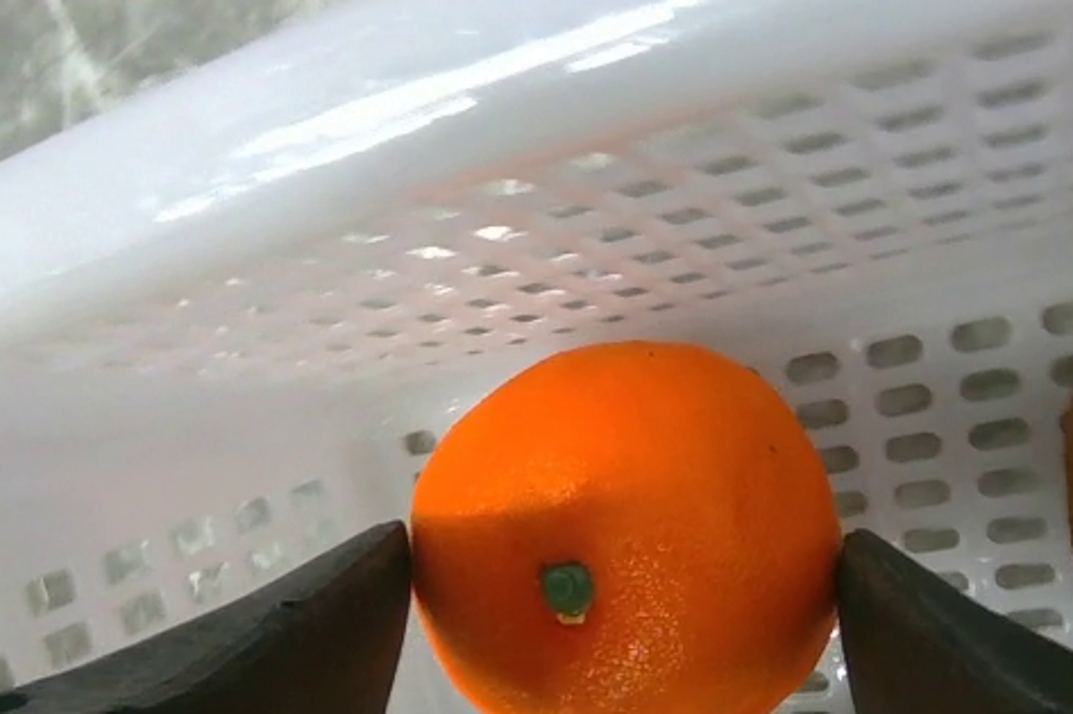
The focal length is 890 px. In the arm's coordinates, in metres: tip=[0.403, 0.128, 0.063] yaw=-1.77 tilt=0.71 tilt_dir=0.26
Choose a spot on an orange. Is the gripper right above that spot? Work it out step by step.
Orange: at (624, 527)
Going straight down, the gripper lands at: (618, 547)
Gap right in the image ≈ 0.012 m
Gap up in the image ≈ 0.014 m
Image right, in the arm's axes = (cos(yaw), sin(yaw)) = (cos(-1.77), sin(-1.77)) = (-0.198, -0.980)
Image up, in the arm's axes = (-sin(yaw), cos(yaw)) = (0.980, -0.198)
Move = gap right × image right + gap up × image up = 0.012 × (-0.198, -0.980) + 0.014 × (0.980, -0.198) = (0.011, -0.015) m
New position = tip + move = (0.403, 0.128) + (0.011, -0.015) = (0.414, 0.113) m
Length of the move = √(0.011² + (-0.015)²) = 0.019 m
Lined up (within 0.02 m)? 0.019 < 0.02, so yes
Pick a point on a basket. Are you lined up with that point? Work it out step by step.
Basket: at (897, 153)
Going straight down, the gripper lands at: (618, 547)
Gap right in the image ≈ 0.044 m
Gap up in the image ≈ 0.062 m
Image right, in the arm's axes = (cos(yaw), sin(yaw)) = (cos(-1.77), sin(-1.77)) = (-0.198, -0.980)
Image up, in the arm's axes = (-sin(yaw), cos(yaw)) = (0.980, -0.198)
Move = gap right × image right + gap up × image up = 0.044 × (-0.198, -0.980) + 0.062 × (0.980, -0.198) = (0.052, -0.055) m
New position = tip + move = (0.403, 0.128) + (0.052, -0.055) = (0.455, 0.073) m
Length of the move = √(0.052² + (-0.055)²) = 0.076 m
Lined up (within 0.02 m)? 0.076 ≥ 0.02, so no
